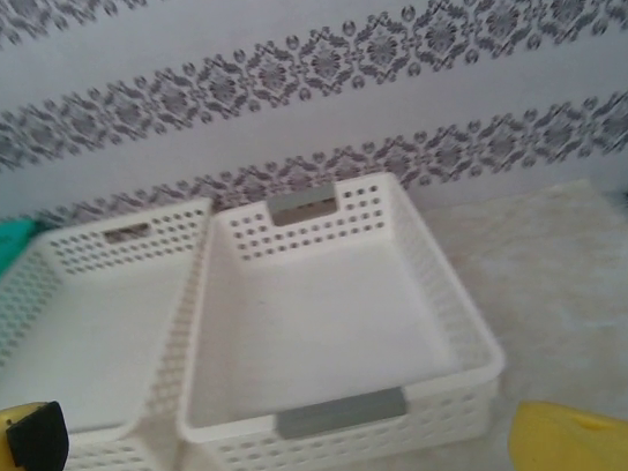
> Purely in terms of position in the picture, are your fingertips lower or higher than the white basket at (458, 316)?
Lower
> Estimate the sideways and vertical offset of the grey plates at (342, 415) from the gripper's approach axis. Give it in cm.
Right 3.4 cm and down 13.1 cm
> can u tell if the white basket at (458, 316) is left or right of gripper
Right
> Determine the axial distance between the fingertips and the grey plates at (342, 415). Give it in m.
0.131 m
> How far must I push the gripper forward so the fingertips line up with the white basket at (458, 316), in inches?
8.3 in
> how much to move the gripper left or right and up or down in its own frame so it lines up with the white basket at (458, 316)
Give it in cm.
Right 12.9 cm and down 11.6 cm
